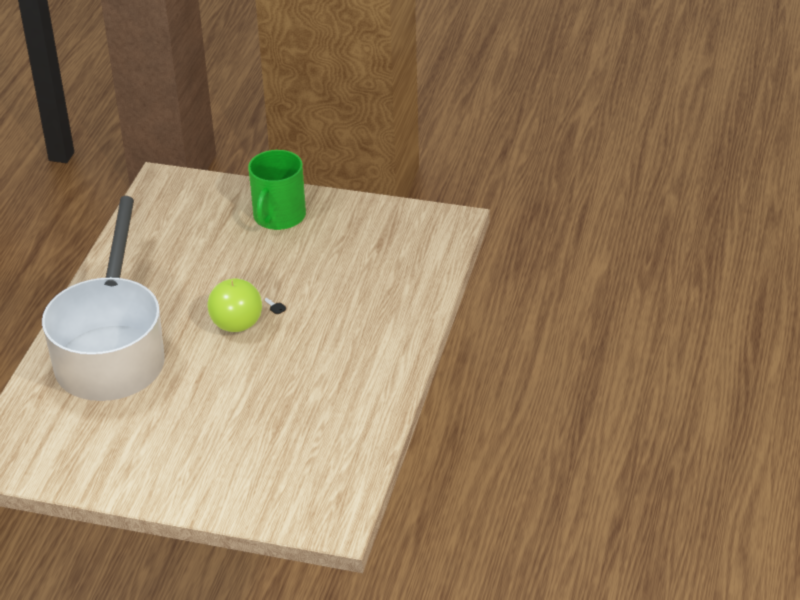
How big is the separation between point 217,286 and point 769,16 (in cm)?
283.0

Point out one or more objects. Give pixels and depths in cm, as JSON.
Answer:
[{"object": "pot", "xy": [106, 328], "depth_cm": 270.3}]

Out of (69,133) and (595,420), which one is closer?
(595,420)

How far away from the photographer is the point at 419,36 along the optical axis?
5.010m

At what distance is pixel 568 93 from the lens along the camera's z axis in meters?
4.772

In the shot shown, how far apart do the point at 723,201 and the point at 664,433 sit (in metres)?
0.843

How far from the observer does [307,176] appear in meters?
4.353

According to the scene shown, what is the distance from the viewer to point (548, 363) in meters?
3.958

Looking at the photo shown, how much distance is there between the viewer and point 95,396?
258.1 centimetres

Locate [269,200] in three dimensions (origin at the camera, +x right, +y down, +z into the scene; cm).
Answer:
(-21.0, -16.0, 284.6)

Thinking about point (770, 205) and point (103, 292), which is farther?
point (770, 205)

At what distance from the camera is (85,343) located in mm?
2678

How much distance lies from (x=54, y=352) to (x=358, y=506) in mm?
510

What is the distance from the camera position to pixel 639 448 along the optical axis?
3749mm

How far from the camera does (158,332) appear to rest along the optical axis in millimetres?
2592

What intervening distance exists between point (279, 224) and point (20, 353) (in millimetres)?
1355

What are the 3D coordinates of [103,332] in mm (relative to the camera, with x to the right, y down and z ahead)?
(-451, 49, 2696)

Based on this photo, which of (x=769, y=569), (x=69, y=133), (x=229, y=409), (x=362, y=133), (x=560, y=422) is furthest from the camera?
(x=69, y=133)
